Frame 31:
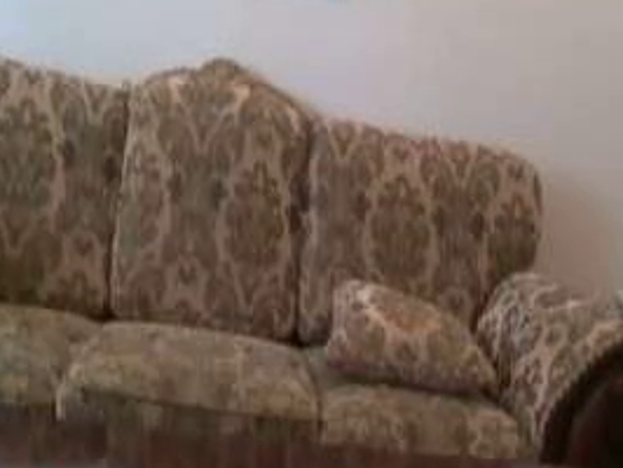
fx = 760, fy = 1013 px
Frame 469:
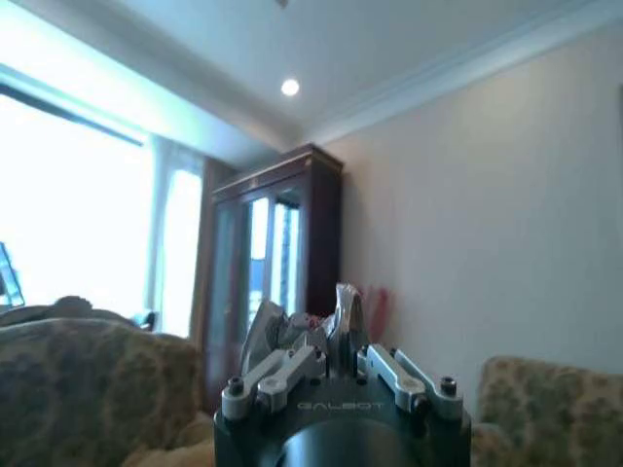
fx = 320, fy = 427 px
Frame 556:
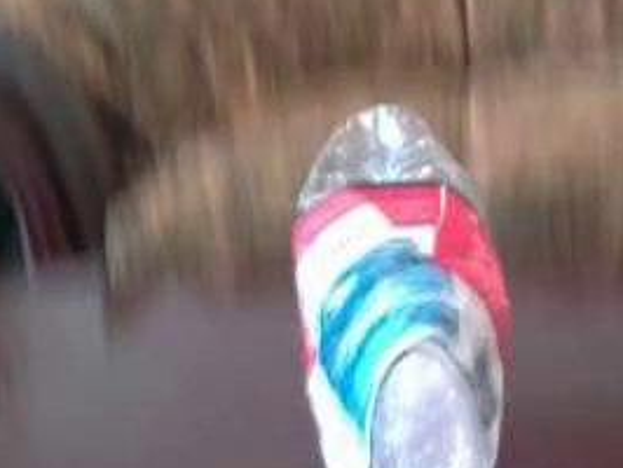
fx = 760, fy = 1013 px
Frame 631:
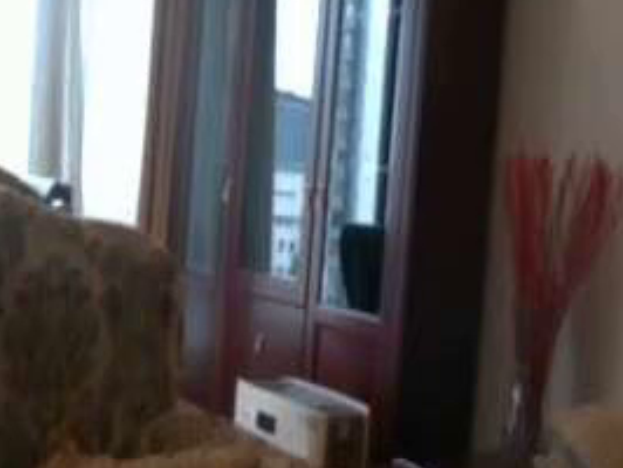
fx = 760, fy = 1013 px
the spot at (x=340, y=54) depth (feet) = 8
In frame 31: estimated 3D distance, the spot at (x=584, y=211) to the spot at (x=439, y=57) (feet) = 2
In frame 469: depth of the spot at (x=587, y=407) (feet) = 4
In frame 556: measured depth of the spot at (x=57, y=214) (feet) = 4
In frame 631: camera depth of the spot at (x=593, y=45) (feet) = 8
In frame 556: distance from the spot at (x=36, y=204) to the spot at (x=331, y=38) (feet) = 2
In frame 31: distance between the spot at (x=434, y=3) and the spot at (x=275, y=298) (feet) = 3
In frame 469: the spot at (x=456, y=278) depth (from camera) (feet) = 7
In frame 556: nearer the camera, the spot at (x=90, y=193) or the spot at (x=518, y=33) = spot at (x=90, y=193)
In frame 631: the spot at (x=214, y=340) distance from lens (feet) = 10
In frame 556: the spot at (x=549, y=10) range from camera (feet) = 5
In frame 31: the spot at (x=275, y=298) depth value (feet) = 7
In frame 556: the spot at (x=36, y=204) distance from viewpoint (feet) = 4
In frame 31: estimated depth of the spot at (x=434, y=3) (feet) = 8
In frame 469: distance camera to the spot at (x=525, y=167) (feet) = 6
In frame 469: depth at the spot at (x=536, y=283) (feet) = 6
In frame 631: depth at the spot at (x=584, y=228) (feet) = 7
